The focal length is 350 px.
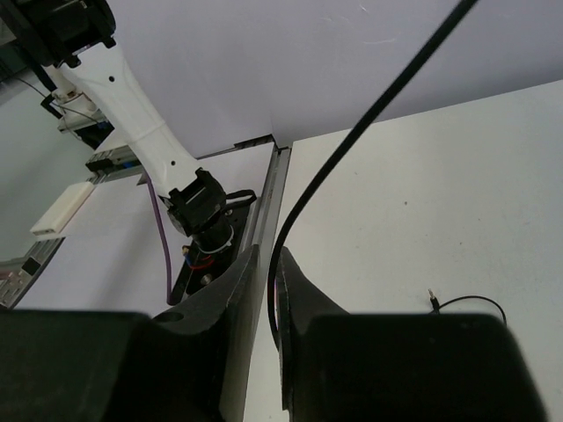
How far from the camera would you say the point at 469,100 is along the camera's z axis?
0.679 meters

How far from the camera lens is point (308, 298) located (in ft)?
0.294

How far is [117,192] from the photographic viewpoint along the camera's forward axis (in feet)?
2.917

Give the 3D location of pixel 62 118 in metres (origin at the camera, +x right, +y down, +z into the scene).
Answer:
(-0.884, -0.396, 1.377)

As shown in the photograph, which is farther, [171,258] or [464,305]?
[171,258]

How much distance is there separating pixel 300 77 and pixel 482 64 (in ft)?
1.116

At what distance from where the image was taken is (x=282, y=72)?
27.14 inches

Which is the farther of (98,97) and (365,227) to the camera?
(365,227)

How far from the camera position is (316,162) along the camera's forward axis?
0.676 meters

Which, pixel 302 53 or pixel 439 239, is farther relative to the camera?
pixel 302 53

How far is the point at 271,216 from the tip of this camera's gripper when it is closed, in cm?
45.9

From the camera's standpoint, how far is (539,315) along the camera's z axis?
34.6cm

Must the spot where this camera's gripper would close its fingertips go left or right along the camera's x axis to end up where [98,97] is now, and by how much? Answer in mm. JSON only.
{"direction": "left", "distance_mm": 205}

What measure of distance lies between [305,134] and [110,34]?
1.539 feet

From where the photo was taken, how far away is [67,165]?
8.229 ft

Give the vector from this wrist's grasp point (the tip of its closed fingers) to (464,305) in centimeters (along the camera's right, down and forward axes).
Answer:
(20.9, 8.3, 22.9)

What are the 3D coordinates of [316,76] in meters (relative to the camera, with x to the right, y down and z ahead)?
(0.069, -0.280, 0.686)

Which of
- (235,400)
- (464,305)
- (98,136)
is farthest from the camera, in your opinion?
(98,136)

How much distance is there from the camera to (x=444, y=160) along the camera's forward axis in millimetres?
555

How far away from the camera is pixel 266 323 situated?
17.63 inches

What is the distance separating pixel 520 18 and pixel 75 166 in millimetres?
2791

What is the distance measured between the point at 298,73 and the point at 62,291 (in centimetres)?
62.9

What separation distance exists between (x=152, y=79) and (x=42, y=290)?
48.9cm

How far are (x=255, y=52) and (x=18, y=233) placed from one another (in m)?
2.210

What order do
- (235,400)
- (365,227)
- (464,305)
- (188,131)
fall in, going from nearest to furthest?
(235,400), (464,305), (365,227), (188,131)

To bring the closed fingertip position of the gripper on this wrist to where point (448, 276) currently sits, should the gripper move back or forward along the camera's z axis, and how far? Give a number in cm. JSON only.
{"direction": "forward", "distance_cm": 26.1}

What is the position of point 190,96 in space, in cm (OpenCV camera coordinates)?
(-19.9, -26.2, 74.9)
